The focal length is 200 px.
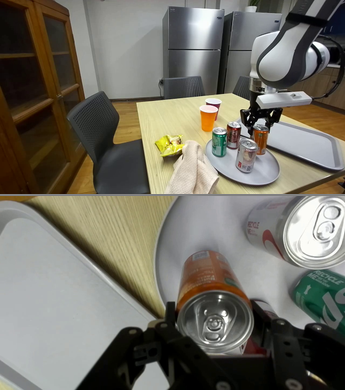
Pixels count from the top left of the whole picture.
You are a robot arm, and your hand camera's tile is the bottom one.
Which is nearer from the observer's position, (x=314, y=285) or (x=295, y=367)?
(x=295, y=367)

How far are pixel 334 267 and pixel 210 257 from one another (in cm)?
16.9

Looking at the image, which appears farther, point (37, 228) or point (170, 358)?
point (37, 228)

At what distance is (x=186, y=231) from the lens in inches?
9.54

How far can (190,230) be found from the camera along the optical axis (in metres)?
0.24

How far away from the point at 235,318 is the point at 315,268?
0.08 m

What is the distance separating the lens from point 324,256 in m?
0.15

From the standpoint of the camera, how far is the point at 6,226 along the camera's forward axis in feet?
0.87

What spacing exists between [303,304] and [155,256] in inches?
7.33

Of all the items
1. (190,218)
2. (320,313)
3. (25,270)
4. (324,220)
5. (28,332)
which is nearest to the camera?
(324,220)

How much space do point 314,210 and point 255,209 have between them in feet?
0.30

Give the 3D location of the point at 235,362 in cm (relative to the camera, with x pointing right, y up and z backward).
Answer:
(2.9, -3.3, -9.5)

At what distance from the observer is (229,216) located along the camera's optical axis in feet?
0.76

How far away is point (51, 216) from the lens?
257 millimetres

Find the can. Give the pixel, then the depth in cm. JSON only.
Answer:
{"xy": [212, 277], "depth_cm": 14.3}

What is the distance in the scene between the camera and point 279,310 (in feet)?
0.88

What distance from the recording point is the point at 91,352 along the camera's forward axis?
331 mm

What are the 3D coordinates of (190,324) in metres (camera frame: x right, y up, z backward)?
(0.011, -0.022, -0.139)
